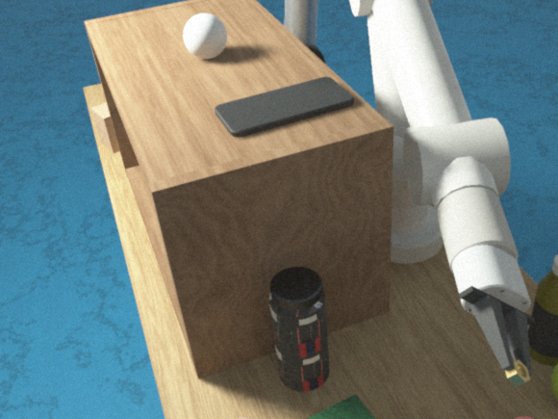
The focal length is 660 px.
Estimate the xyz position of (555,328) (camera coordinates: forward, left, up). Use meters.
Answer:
(0.732, -0.312, -0.134)

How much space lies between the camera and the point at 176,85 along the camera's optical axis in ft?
2.69

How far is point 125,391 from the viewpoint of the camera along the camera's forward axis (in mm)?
1814

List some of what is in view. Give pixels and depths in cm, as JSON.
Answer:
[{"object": "ball", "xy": [205, 36], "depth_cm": 83.5}, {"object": "jar", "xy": [300, 327], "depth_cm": 70.0}, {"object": "nut", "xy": [518, 374], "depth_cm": 55.9}]

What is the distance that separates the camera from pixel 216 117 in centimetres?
74.2

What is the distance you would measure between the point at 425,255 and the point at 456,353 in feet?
0.55

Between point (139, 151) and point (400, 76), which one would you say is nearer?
point (139, 151)

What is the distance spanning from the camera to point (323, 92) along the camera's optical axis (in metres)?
0.75

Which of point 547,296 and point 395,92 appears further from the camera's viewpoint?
point 395,92

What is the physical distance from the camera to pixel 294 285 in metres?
0.70

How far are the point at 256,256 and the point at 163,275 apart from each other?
0.828 feet

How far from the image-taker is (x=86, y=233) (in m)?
2.41

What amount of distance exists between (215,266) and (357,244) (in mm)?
173

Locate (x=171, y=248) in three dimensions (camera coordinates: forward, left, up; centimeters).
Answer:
(67.9, 11.0, -4.1)

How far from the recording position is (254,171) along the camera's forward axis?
2.176 ft

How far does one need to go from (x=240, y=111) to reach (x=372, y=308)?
309 millimetres

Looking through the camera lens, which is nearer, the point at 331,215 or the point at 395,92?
the point at 331,215

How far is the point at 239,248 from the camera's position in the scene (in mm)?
711
